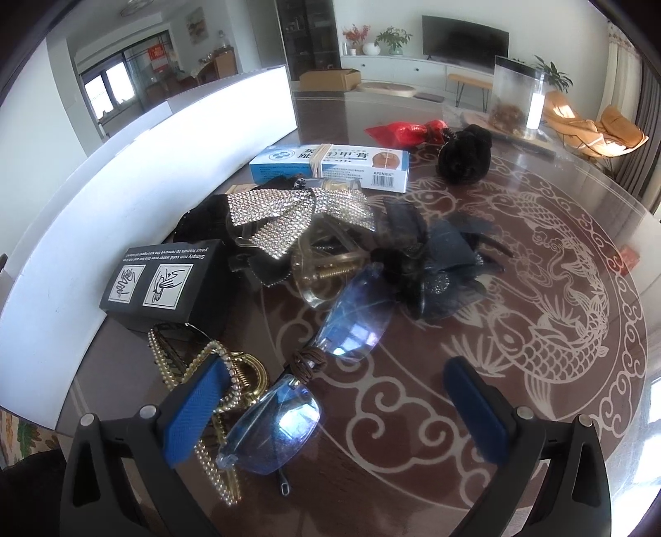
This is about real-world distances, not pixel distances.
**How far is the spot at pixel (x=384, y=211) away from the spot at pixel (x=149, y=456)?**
about 16.0 centimetres

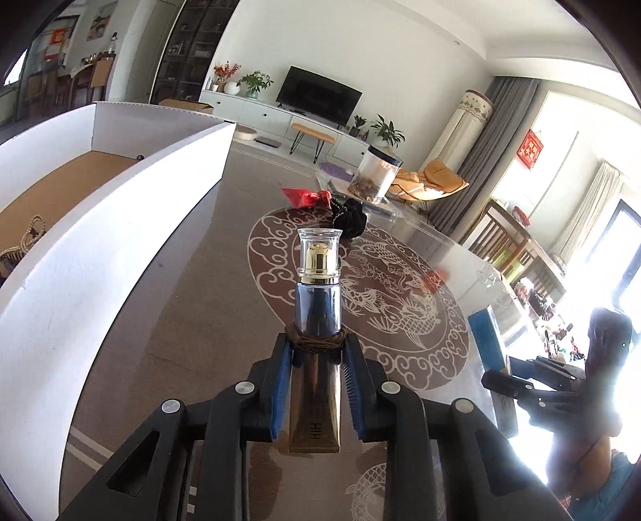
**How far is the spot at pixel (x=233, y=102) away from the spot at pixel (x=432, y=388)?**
about 311.8 centimetres

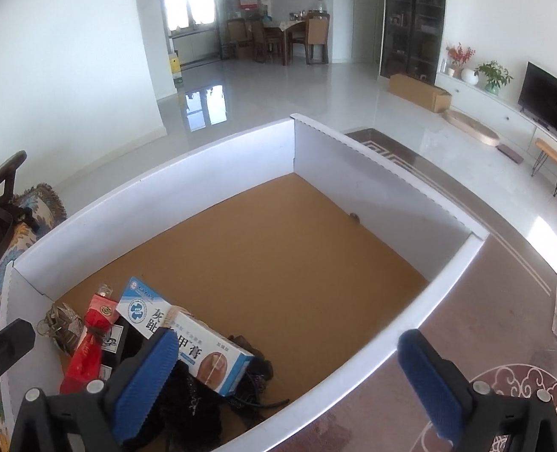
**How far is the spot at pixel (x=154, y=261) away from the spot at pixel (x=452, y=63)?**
about 317.8 centimetres

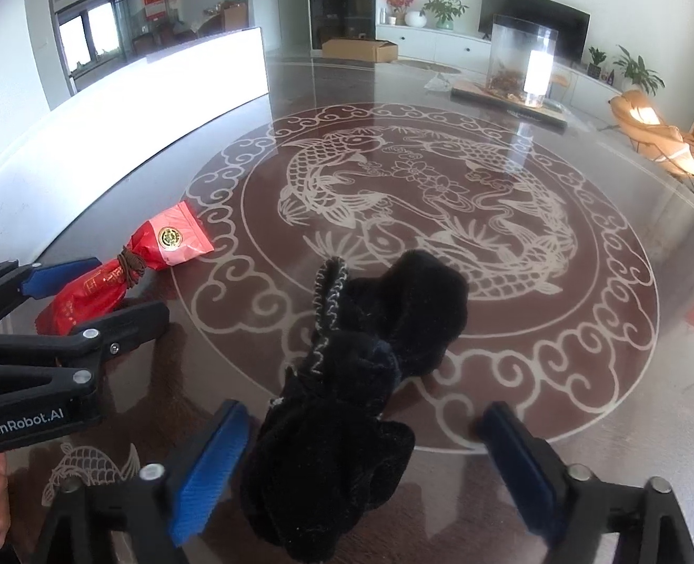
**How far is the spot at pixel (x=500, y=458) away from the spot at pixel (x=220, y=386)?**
about 11.1 centimetres

